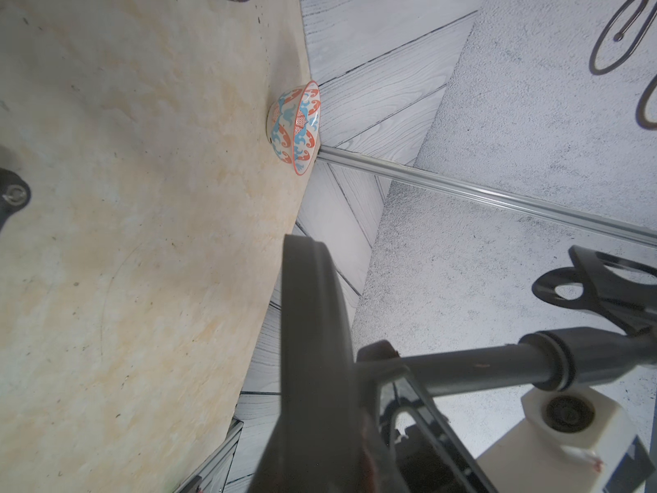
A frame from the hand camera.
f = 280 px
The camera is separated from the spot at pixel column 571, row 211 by 73.4 centimeters.
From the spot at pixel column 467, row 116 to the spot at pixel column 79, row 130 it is 61.3 centimeters.
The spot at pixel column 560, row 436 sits 12.6 centimeters from the camera.
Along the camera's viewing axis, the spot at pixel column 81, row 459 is 22.1 centimeters out.
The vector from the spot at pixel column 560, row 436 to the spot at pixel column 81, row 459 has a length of 34.6 centimeters.
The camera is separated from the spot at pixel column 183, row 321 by 32.0 centimeters.
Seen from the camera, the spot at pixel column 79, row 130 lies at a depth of 16.7 centimeters.
